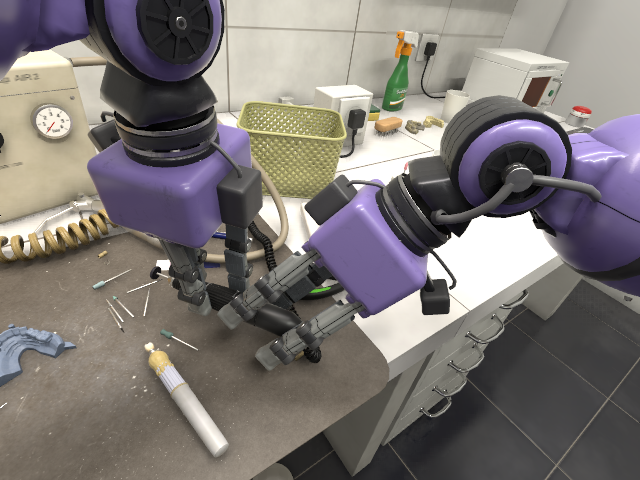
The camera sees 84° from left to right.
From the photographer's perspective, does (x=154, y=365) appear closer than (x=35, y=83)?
Yes

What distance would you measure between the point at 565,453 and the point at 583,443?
0.283 feet

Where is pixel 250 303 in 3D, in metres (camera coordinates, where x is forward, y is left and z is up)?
(0.309, 0.061, -0.055)

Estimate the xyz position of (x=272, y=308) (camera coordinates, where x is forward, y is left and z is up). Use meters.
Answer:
(0.355, 0.048, -0.069)

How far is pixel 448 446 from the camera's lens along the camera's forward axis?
1084 millimetres

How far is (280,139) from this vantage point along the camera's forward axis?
57.6 centimetres

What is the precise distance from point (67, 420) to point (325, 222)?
0.947 ft

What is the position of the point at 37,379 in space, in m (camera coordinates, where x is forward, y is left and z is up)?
(0.339, 0.270, -0.133)

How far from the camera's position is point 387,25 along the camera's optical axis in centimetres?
109.0

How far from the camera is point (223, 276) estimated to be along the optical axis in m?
0.475

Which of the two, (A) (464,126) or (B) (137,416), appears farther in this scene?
(B) (137,416)

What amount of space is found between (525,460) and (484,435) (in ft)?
0.408

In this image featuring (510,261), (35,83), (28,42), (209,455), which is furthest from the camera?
(510,261)

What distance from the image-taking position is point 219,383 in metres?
0.358

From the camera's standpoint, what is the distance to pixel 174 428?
1.049ft

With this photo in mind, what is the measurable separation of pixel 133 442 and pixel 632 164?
1.380 feet

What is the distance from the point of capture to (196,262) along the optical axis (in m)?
0.376

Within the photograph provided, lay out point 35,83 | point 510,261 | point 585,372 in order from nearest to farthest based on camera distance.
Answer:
point 35,83 < point 510,261 < point 585,372

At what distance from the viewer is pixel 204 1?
0.179 m

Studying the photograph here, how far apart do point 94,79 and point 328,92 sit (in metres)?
0.493

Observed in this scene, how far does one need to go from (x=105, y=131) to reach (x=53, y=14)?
0.142 m

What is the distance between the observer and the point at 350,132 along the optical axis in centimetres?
83.6

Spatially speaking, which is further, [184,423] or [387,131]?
[387,131]
